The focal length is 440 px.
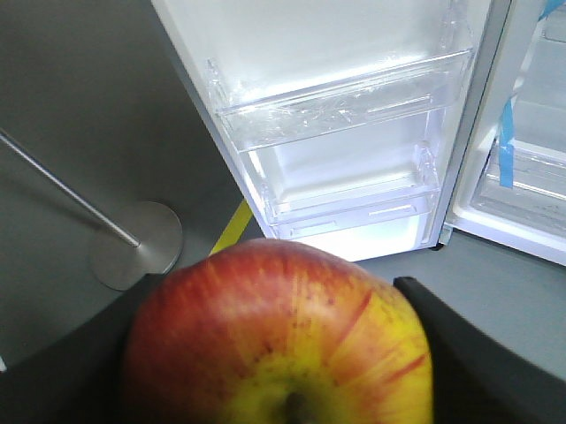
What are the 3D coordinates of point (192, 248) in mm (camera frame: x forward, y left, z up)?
(1234, 273, -129)

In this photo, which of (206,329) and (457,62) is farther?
(457,62)

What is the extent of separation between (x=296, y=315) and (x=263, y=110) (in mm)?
408

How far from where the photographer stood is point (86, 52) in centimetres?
181.6

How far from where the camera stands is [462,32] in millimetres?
450

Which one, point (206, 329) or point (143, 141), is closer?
point (206, 329)

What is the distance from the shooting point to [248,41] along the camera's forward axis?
1.532ft

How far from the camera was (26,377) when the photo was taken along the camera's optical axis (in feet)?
0.222

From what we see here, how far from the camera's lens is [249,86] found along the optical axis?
0.515 meters

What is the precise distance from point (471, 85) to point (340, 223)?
0.283 m

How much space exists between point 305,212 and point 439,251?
485mm

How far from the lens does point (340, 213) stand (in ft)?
2.330

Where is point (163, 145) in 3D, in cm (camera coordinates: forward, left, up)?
(145.0, 41.8, 19.2)

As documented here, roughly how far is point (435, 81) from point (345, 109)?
3.86 inches

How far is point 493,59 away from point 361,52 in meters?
0.172

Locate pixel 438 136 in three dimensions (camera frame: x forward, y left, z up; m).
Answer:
(0.620, -0.208, 0.094)

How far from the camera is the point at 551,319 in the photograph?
3.109 feet

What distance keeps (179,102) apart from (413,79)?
3.928 feet

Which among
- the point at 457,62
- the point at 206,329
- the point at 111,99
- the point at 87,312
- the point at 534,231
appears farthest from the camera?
the point at 111,99

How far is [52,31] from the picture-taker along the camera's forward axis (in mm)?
1960

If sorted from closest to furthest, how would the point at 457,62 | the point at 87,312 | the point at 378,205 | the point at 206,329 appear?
the point at 206,329, the point at 457,62, the point at 378,205, the point at 87,312

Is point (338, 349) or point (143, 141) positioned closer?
point (338, 349)

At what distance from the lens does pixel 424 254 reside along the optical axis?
1.061m
